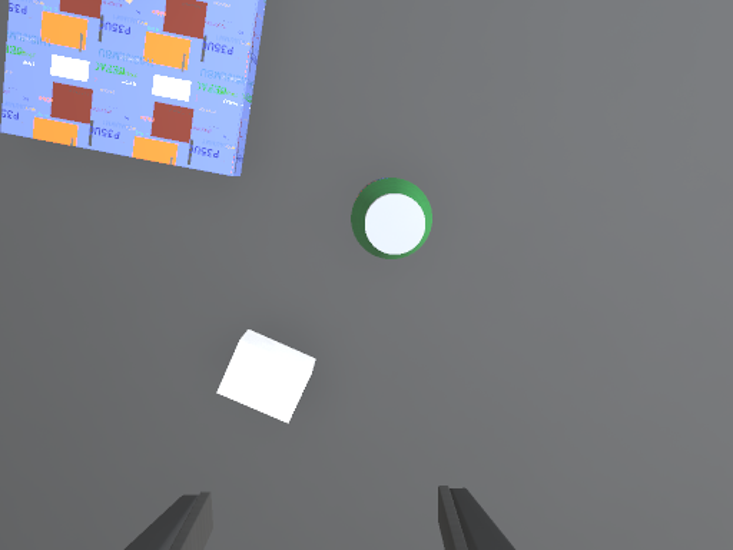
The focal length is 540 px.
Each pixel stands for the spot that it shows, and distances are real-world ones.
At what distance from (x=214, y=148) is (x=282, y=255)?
0.087 metres

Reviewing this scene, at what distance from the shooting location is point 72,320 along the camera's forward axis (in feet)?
1.308

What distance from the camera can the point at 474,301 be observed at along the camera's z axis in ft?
1.301

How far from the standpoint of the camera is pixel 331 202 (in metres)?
0.384

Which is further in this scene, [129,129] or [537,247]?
[537,247]

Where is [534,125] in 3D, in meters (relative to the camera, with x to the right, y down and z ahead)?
(0.116, -0.104, 0.375)

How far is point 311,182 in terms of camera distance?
0.382 m

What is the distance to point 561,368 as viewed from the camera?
405mm

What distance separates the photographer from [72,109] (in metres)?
0.351

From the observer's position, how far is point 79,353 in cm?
40.3

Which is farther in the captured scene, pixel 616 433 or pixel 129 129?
pixel 616 433

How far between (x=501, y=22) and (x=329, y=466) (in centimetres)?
34.3

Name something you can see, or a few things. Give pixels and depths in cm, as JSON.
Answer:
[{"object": "bottle", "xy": [391, 218], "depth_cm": 26.7}, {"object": "block", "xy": [267, 375], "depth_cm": 37.7}]

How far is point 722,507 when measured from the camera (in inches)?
16.74

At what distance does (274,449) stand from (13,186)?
0.875 ft

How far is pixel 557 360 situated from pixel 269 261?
22.5cm

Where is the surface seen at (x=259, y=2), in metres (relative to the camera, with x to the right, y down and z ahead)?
(-0.068, -0.174, 0.346)

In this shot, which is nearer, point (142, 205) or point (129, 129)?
point (129, 129)
